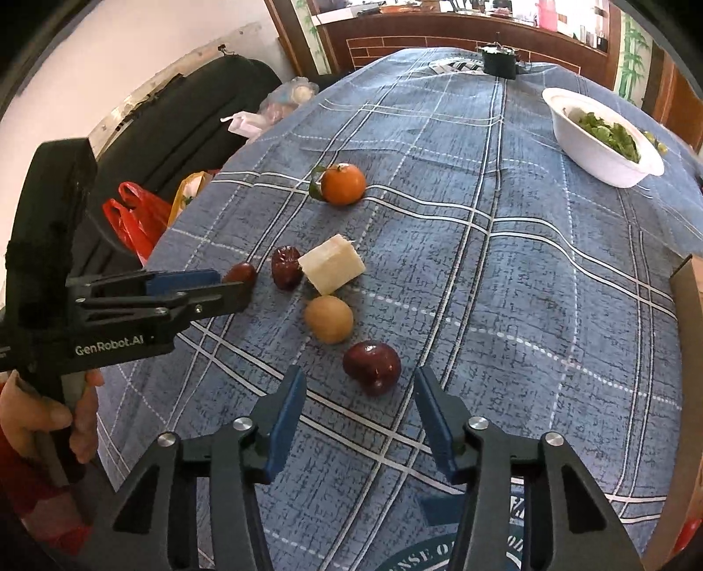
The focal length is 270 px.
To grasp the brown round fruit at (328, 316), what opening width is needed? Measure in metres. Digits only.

0.025

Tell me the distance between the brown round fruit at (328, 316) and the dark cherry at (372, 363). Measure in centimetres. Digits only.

3.7

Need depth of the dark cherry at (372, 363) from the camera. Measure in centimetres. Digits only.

13.0

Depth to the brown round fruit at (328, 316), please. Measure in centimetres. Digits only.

14.7

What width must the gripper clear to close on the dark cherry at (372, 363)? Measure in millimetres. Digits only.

29

